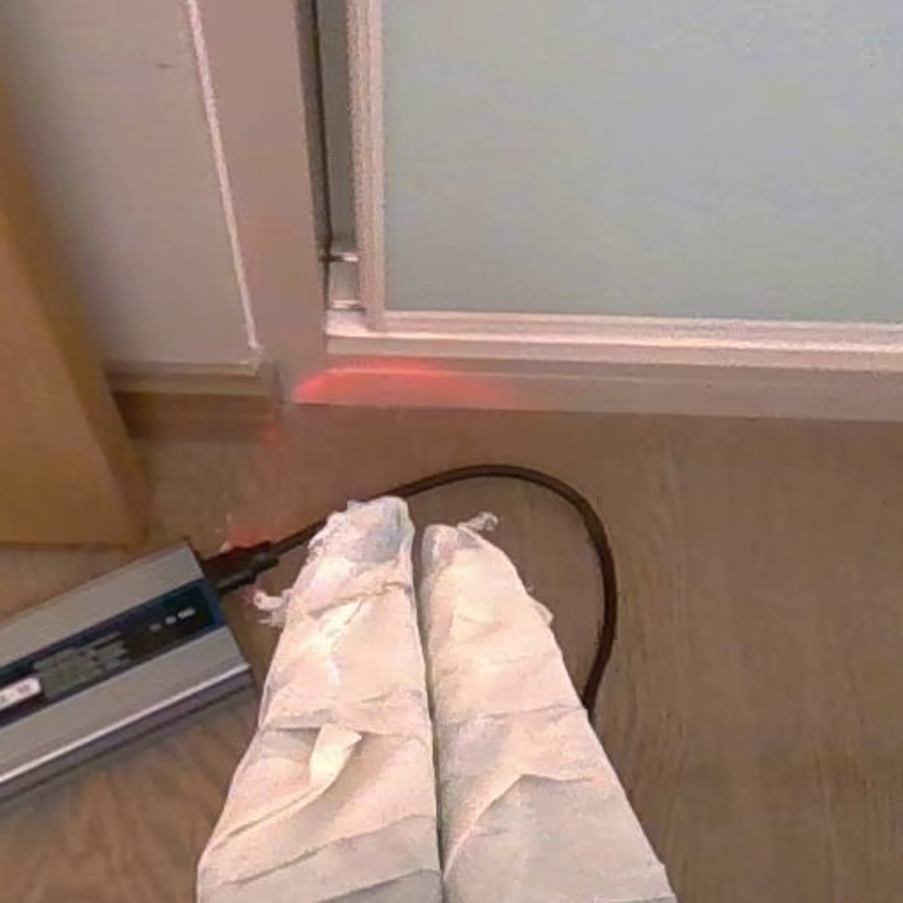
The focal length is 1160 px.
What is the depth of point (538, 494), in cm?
83.3
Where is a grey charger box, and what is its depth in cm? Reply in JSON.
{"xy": [81, 675], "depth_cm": 74.7}
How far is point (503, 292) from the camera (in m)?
0.781
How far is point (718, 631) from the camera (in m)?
0.781
